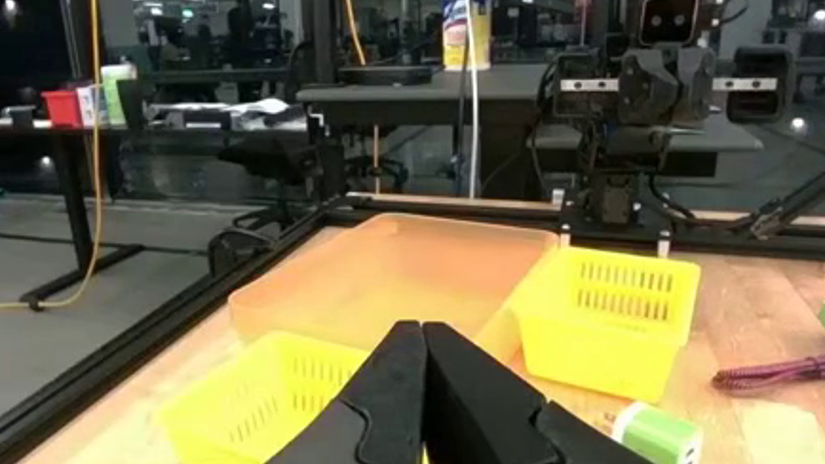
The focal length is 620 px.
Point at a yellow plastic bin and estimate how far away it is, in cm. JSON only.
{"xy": [238, 415], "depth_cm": 36.7}
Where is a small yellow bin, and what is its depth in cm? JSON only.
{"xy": [601, 303], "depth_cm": 53.5}
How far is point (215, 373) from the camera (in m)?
0.359
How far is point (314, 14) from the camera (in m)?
1.169
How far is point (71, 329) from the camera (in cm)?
250.6
